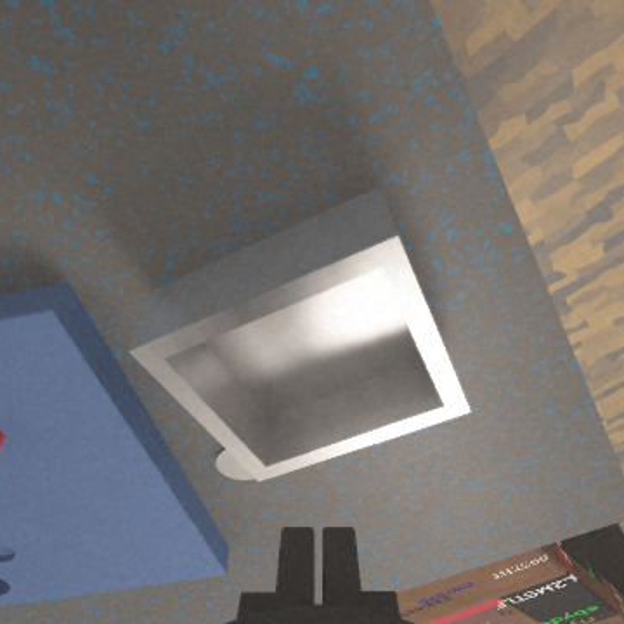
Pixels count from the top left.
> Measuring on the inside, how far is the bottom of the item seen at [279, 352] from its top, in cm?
2.2 cm
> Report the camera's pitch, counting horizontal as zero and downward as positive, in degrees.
52 deg
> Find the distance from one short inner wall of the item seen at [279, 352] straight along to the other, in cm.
6.3 cm
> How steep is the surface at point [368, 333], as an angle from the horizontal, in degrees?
0 deg
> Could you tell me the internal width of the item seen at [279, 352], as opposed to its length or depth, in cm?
5.7 cm
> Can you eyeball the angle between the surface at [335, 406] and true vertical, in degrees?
0 deg
